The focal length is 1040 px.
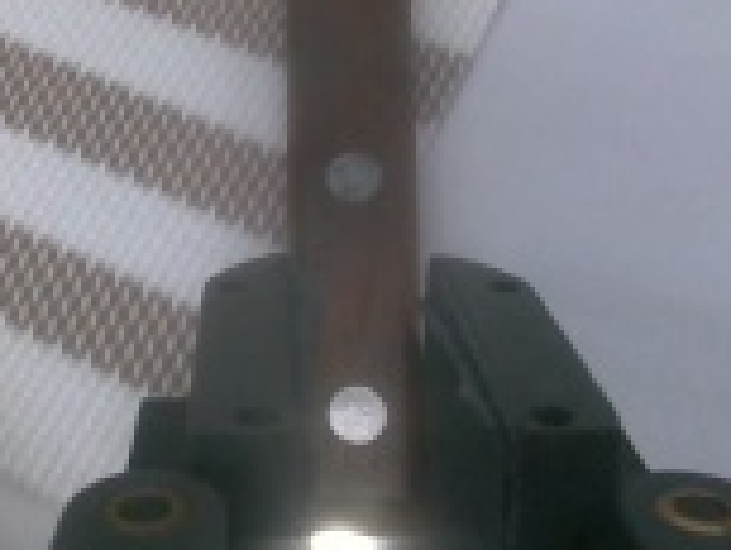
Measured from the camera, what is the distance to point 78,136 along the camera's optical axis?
0.125 m

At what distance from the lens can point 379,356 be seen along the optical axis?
0.087 metres

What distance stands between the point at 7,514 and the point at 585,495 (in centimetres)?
6.4

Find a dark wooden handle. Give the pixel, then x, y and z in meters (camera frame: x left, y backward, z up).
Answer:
(351,69), at (0.001, -0.093, 0.018)

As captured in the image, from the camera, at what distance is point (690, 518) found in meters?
0.068

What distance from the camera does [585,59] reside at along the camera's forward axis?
5.19 inches

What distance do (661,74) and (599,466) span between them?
0.244 ft

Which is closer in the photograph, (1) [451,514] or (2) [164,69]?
(1) [451,514]

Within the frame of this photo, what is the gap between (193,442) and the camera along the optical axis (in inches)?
2.80

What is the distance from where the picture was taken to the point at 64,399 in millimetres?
111

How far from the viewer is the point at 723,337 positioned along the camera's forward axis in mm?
117

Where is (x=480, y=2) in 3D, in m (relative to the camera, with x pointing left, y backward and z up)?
(-0.014, -0.135, 0.035)

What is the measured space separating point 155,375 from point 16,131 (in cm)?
3.7

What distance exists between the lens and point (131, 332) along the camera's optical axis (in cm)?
11.5

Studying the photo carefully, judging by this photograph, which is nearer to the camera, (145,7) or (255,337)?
(255,337)

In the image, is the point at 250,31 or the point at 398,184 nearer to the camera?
the point at 398,184

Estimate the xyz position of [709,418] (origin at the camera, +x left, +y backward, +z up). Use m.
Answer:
(-0.036, -0.114, -0.015)

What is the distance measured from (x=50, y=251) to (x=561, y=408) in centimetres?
6.9
